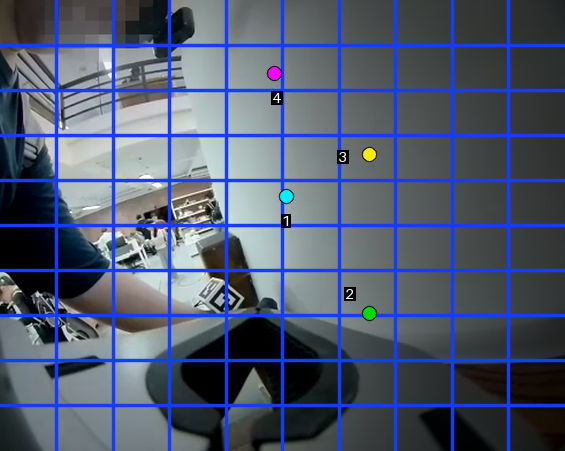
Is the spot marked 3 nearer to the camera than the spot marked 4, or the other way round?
the spot marked 3
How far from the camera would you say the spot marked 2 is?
8.6 inches
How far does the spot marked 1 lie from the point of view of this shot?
11.2 inches
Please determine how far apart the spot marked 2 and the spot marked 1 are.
8.6 inches
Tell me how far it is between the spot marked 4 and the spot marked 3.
6.7 inches
